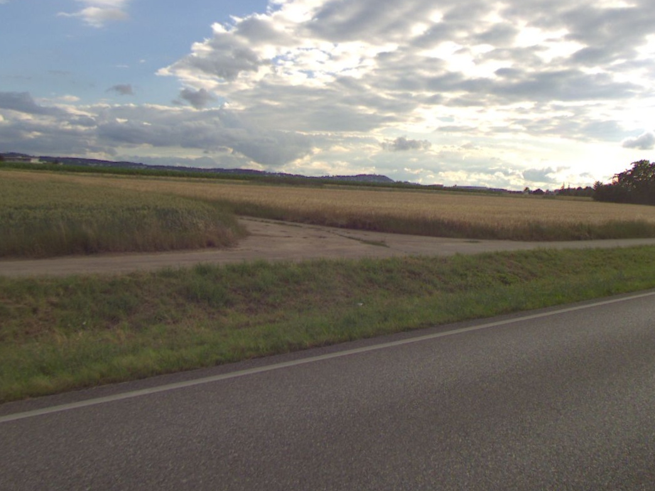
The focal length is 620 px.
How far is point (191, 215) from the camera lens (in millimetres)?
18836

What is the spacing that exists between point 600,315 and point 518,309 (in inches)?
44.0

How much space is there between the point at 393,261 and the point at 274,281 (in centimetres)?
371

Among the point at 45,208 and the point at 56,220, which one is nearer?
the point at 56,220

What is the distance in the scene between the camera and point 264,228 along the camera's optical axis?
72.2 ft

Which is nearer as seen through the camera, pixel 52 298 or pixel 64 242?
pixel 52 298

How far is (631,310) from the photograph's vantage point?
9.37 meters

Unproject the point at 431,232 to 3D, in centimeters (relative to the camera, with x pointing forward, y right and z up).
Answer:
(2460, 408, 54)

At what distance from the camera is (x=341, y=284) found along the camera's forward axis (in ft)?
39.4

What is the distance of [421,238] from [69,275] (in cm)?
1438

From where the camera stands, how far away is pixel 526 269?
1596 cm

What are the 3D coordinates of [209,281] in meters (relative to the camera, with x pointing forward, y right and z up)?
(10.58, -1.99, -0.58)

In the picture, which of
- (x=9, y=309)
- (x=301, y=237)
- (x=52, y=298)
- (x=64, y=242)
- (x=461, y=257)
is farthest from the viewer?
(x=301, y=237)

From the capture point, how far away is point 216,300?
10.1m

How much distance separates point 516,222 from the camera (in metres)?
25.9

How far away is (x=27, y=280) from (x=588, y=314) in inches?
317

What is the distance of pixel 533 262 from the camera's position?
661 inches

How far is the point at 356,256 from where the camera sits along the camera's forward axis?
613 inches

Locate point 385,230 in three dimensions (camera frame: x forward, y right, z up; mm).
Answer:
(24889, 2307, 576)

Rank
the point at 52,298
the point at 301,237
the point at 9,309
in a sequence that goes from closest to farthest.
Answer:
the point at 9,309, the point at 52,298, the point at 301,237

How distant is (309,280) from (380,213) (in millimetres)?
14657

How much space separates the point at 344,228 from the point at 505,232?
252 inches

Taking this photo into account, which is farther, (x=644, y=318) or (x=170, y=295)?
(x=170, y=295)
